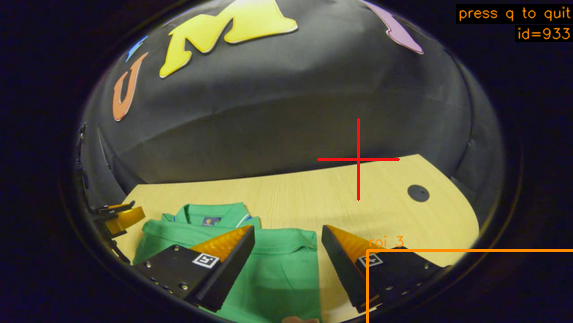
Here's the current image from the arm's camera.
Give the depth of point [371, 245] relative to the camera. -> About 84 millimeters.
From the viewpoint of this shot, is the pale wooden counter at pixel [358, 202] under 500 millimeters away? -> yes
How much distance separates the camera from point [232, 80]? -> 213 millimeters or so.
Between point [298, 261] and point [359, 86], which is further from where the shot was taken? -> Point [359, 86] is further.
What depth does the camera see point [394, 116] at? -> Its depth is about 246 millimeters.
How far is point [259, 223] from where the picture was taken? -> Approximately 210 millimeters.
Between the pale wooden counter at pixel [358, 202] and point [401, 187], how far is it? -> It comes to 108 millimeters.
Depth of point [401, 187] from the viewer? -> The depth is 215 millimeters.
